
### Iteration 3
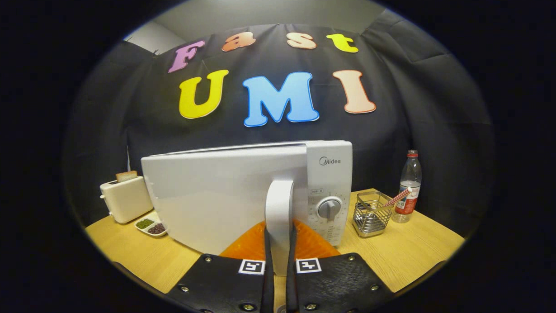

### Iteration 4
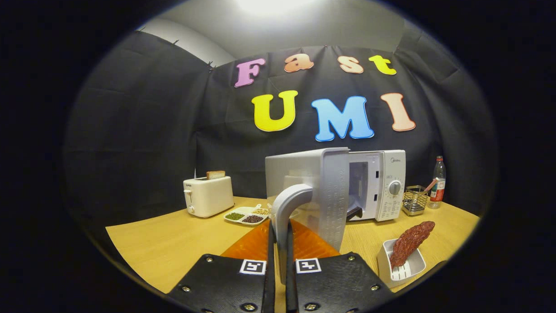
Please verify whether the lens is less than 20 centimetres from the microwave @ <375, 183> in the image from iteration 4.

No.

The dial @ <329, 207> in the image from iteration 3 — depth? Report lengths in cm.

Somewhere near 20.3 centimetres.


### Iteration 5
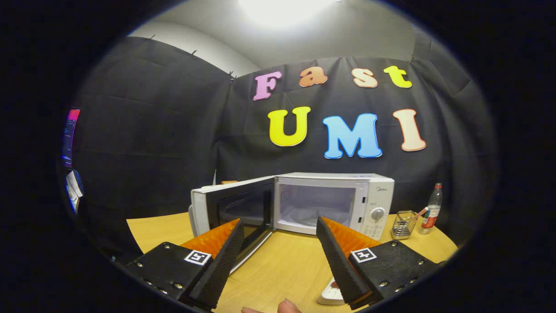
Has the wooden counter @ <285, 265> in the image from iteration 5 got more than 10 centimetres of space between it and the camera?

Yes.

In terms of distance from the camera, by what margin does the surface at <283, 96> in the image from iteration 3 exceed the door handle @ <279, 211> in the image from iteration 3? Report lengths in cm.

51.4 centimetres more distance.


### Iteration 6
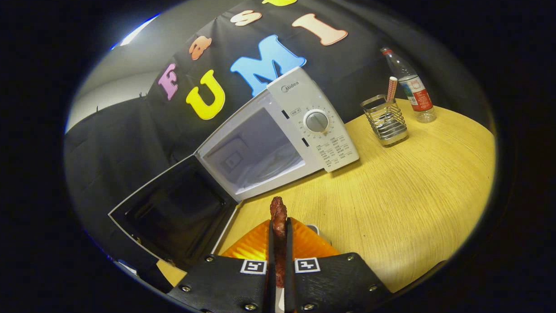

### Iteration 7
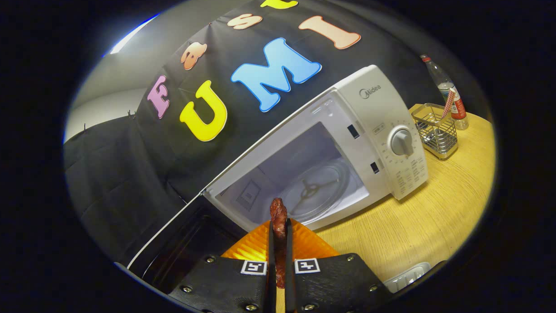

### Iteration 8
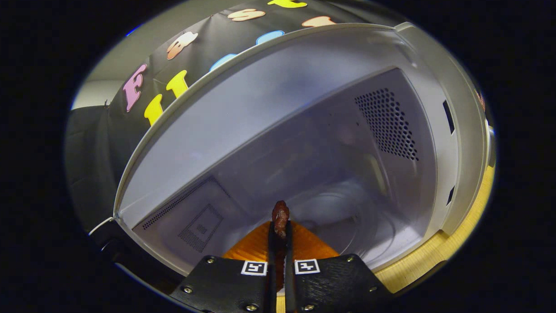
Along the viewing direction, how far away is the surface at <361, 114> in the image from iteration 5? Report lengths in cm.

Somewhere near 76.6 centimetres.

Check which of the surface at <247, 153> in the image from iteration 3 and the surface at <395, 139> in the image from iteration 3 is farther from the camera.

It would be the surface at <395, 139> in the image from iteration 3.

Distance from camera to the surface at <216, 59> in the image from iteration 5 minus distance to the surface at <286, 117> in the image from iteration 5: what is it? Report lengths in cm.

By about 52.8 centimetres.

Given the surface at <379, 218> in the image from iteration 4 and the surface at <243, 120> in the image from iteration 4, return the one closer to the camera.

Should be the surface at <379, 218> in the image from iteration 4.

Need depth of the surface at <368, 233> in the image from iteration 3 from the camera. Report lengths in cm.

23.8 centimetres.

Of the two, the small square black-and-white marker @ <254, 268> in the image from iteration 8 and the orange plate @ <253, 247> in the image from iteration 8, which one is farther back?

the orange plate

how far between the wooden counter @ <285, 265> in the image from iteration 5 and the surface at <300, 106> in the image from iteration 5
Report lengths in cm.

It comes to 100.2 centimetres.

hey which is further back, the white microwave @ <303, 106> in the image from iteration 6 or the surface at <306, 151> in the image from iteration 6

The more distant is the surface at <306, 151> in the image from iteration 6.

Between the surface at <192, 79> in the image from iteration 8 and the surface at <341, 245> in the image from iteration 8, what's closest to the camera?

It looks like the surface at <341, 245> in the image from iteration 8 is nearer.

